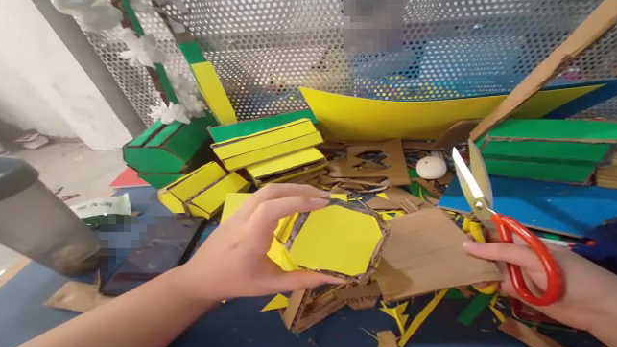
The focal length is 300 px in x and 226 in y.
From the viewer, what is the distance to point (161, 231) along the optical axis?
1.552 feet

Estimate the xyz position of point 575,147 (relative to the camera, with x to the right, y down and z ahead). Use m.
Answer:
(0.360, -0.045, 0.396)

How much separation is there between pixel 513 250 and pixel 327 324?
0.201 m

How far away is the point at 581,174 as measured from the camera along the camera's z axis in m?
0.427

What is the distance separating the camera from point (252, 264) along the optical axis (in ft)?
0.789

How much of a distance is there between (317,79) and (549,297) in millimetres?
833

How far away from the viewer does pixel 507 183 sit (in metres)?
0.469

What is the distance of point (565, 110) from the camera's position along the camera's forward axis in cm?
46.7

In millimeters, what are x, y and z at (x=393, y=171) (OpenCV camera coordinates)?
(152, -3, 530)

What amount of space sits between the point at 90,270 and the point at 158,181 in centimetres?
20.6

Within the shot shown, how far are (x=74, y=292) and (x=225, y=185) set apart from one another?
0.260 metres

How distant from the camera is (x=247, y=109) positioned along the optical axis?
0.811 m

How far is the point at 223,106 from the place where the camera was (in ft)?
1.861

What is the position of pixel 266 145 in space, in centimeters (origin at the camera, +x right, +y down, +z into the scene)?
(-6.6, -5.8, 50.7)

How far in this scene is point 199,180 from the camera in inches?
18.96

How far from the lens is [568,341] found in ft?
0.775
